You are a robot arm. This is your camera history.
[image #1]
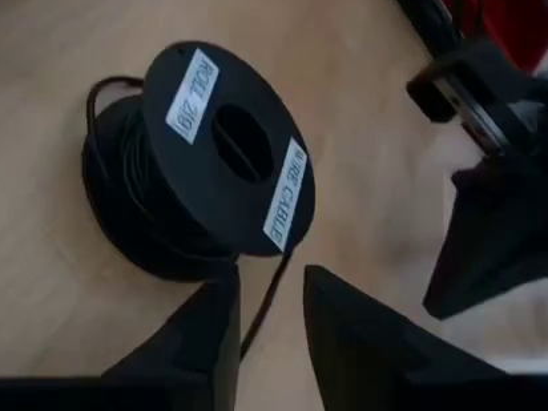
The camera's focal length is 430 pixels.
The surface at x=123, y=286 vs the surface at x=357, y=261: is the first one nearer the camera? yes
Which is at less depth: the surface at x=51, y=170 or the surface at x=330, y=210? surface at x=51, y=170
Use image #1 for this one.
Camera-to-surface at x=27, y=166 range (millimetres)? 96
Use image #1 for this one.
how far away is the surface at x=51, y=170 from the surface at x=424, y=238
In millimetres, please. 201
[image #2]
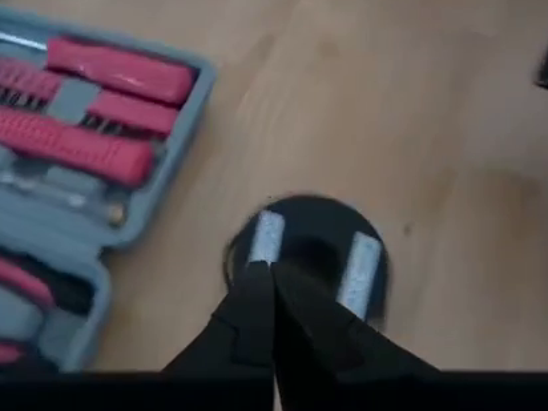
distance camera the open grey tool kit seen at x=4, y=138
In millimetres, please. 217
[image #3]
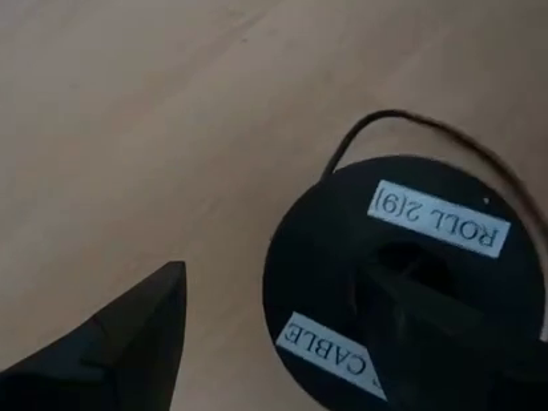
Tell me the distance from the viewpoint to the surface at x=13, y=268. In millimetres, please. 141
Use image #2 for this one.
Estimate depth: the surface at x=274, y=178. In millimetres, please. 242
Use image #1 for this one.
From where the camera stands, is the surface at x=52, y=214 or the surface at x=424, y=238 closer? surface at x=52, y=214
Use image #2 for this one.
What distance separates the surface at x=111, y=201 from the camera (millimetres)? 205
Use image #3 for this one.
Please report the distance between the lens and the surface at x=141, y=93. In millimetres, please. 146
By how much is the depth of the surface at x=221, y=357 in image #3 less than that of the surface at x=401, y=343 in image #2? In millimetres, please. 67
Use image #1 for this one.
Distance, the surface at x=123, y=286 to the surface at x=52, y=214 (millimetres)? 24
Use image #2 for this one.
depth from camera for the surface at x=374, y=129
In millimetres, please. 263
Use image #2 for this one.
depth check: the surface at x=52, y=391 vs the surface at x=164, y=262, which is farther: surface at x=164, y=262
